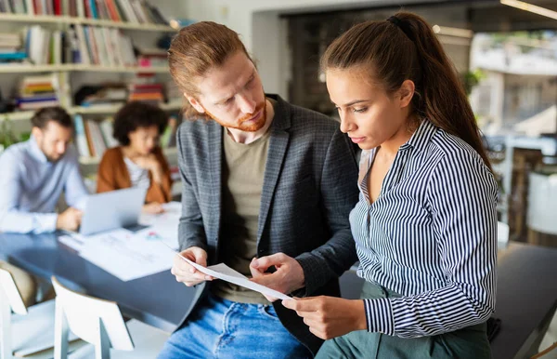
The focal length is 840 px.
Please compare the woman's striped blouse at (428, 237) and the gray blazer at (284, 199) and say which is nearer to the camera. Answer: The woman's striped blouse.
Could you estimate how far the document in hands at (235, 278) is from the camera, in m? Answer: About 1.947 meters.
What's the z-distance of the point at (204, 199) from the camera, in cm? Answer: About 238.5 centimeters.
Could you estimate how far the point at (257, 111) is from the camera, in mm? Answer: About 2265 millimeters.
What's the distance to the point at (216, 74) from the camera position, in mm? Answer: About 2195 millimeters.
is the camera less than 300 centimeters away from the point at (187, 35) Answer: Yes.
